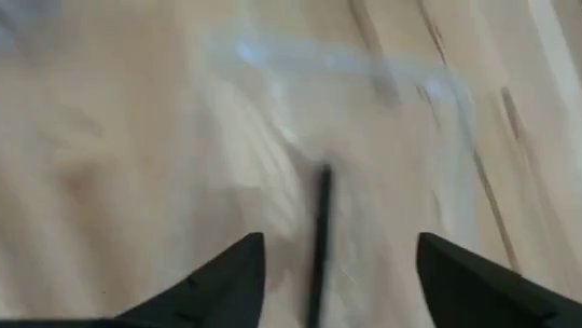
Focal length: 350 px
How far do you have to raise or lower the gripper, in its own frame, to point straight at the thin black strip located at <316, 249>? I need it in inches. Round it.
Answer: 2 down
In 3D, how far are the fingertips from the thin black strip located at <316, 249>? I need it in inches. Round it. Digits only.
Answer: 4
